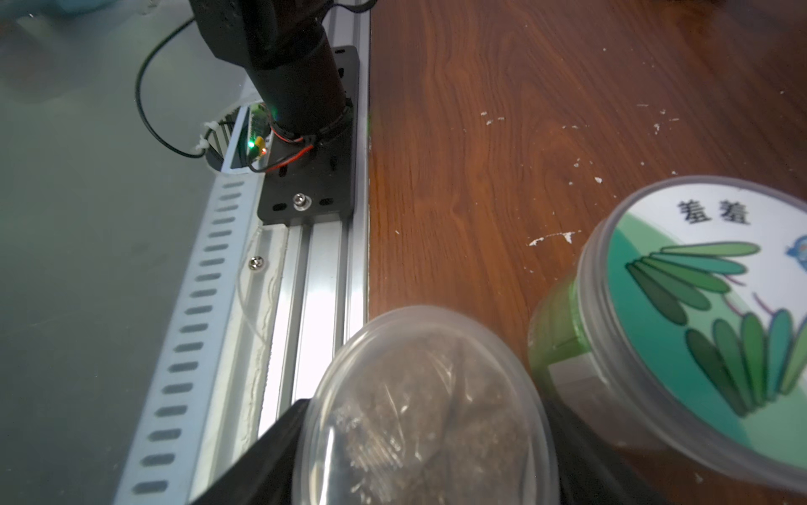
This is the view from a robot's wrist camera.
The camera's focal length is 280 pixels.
Looking at the gripper, is the sunflower lid at <707, 258> off to its left or its right?
Right
In the end effector frame, what up/down move lines me up with the sunflower lid at <707, 258>? No need to be exact. Don't use digits.
Up by five centimetres
What's the depth of the sunflower lid at <707, 258> in this frame? No need to be exact. Don't use digits.
Nine centimetres
What translation, sideways and vertical only, points the jaws at the green-lidded jar at <668, 335>? No need to be exact. Don't use digits.
Right by seven centimetres, up by three centimetres
